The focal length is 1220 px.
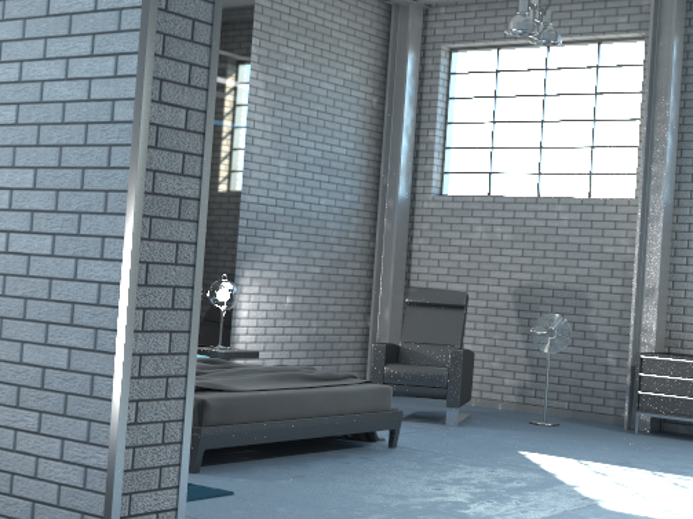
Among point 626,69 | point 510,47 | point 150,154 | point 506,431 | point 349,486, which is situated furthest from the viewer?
point 510,47

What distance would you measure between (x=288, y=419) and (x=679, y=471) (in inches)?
104

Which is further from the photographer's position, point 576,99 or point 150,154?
point 576,99

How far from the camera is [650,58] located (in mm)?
10314

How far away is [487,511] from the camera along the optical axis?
6229 mm

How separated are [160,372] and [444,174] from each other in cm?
843

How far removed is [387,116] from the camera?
1207 cm

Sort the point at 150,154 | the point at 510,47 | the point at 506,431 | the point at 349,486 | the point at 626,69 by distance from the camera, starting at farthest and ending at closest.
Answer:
the point at 510,47 > the point at 626,69 > the point at 506,431 > the point at 349,486 > the point at 150,154

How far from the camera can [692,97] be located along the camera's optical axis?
1037 centimetres

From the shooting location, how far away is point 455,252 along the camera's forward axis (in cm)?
1183

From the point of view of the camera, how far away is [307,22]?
11249 mm

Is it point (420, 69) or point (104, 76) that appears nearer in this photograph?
point (104, 76)

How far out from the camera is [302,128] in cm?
1126

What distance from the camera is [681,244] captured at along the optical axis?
1036cm

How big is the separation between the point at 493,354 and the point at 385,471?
14.2 feet

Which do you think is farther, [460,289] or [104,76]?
[460,289]

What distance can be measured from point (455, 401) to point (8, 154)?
20.1 feet

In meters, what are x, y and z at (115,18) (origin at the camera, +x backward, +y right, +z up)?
(-3.94, -0.72, 0.76)

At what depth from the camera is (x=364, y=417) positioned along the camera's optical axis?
26.4 ft

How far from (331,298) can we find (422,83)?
92.9 inches

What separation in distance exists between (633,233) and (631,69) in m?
1.54

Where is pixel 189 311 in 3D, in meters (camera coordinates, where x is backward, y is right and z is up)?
(-4.03, -0.51, -0.17)

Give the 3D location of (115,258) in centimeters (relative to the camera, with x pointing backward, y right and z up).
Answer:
(-388, -71, 0)
